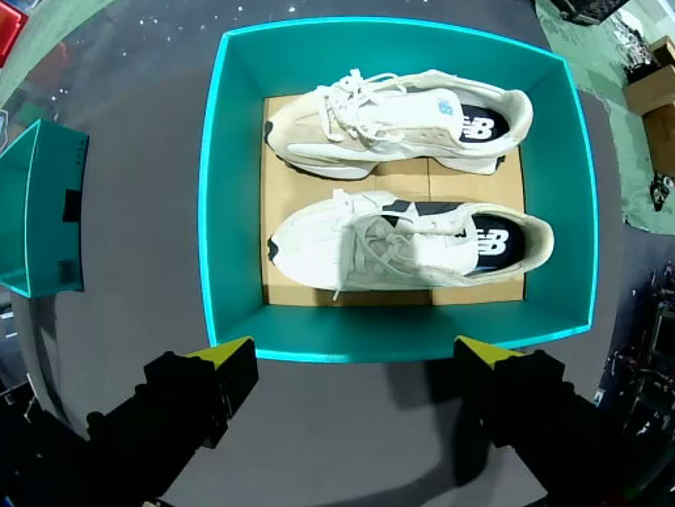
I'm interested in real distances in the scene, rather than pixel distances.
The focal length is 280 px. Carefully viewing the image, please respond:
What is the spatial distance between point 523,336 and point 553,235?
14.1 cm

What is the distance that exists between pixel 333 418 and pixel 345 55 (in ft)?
1.523

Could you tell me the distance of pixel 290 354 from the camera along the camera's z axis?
0.676ft

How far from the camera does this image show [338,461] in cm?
36.1

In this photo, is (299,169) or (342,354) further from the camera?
(299,169)

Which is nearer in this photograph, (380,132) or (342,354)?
(342,354)

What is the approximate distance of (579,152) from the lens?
19.1cm

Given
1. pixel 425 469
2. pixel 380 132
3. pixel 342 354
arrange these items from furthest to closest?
pixel 425 469 > pixel 380 132 > pixel 342 354

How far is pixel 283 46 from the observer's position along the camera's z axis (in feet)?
0.719

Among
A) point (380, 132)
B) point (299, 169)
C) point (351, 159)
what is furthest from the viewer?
point (299, 169)

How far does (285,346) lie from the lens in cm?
21.7

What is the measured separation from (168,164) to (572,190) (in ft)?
1.719

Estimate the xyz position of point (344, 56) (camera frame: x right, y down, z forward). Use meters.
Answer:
(0.004, -0.208, 0.242)

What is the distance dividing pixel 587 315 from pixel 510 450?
0.352m

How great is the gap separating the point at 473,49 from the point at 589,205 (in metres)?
0.200

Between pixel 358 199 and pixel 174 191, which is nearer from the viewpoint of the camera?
pixel 358 199

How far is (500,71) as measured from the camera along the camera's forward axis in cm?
23.0

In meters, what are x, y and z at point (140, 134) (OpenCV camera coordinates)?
(-0.327, -0.190, 0.341)

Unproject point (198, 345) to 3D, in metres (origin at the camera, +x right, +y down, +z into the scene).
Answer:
(-0.206, 0.136, 0.358)

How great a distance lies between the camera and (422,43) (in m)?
0.210

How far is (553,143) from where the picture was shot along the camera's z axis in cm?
23.3

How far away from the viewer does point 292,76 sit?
0.278 meters

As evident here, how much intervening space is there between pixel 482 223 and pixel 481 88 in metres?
0.150
